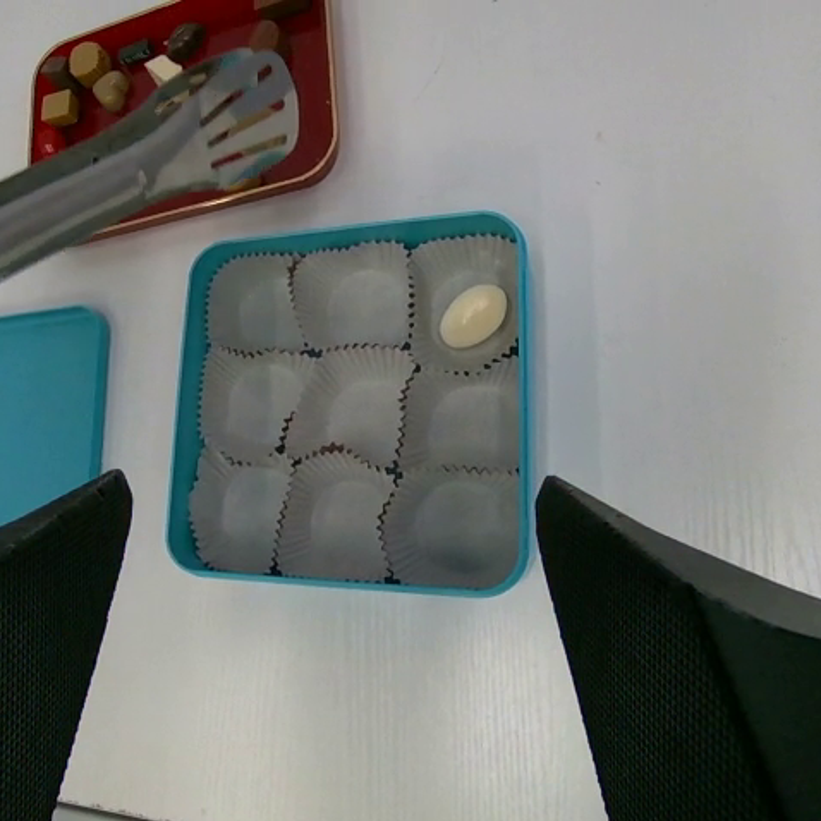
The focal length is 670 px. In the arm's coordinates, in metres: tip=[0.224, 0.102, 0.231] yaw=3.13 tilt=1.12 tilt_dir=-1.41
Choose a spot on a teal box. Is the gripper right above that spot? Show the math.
Teal box: at (418, 231)
Where the gripper would land: (484, 532)
Gap right in the picture ≈ -0.022 m
Gap up in the picture ≈ 0.154 m
Picture right, in the arm's axes = (cos(yaw), sin(yaw)) = (cos(3.13), sin(3.13)) = (-1.000, 0.012)
Picture up, in the arm's axes = (-sin(yaw), cos(yaw)) = (-0.012, -1.000)
Move = gap right × picture right + gap up × picture up = -0.022 × (-1.000, 0.012) + 0.154 × (-0.012, -1.000) = (0.020, -0.154) m
New position = tip + move = (0.224, 0.102) + (0.020, -0.154) = (0.244, -0.052) m
Distance to move = √(0.020² + (-0.154)²) = 0.155 m
Lined up (within 0.02 m)? 0.155 ≥ 0.02, so no
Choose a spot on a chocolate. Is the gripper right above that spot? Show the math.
Chocolate: at (189, 35)
Where the gripper would land: (484, 532)
Gap right in the picture ≈ -0.187 m
Gap up in the picture ≈ 0.344 m
Picture right, in the arm's axes = (cos(yaw), sin(yaw)) = (cos(3.13), sin(3.13)) = (-1.000, 0.012)
Picture up, in the arm's axes = (-sin(yaw), cos(yaw)) = (-0.012, -1.000)
Move = gap right × picture right + gap up × picture up = -0.187 × (-1.000, 0.012) + 0.344 × (-0.012, -1.000) = (0.183, -0.346) m
New position = tip + move = (0.224, 0.102) + (0.183, -0.346) = (0.407, -0.244) m
Distance to move = √(0.183² + (-0.346)²) = 0.391 m
Lined up (within 0.02 m)? 0.391 ≥ 0.02, so no
